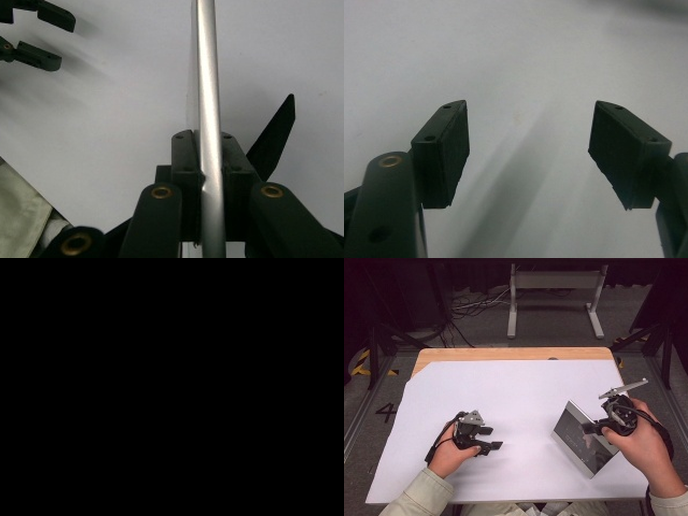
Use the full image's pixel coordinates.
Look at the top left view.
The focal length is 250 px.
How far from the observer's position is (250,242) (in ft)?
0.23

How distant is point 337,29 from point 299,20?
4.0 centimetres

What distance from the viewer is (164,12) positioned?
31.6 centimetres

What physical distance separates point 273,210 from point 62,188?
27.2 cm

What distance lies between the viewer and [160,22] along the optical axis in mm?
313

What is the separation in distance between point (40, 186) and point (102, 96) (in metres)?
0.12

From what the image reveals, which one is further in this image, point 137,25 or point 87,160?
point 137,25

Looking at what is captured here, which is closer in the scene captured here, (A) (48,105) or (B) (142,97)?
(B) (142,97)

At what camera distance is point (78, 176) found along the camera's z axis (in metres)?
0.28

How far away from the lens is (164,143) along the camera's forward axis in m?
0.27

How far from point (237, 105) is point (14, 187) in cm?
33.1

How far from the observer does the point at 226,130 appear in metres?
0.26

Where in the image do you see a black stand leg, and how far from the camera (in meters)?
[271,136], 0.245 meters

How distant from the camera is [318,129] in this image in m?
0.24

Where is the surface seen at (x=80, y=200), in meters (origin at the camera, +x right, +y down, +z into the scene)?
(-0.100, 0.077, 0.277)

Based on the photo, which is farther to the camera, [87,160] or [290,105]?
[87,160]

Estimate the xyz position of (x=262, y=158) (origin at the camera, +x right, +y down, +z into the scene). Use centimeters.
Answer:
(8.8, 2.8, 24.1)

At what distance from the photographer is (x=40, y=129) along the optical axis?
0.31 m
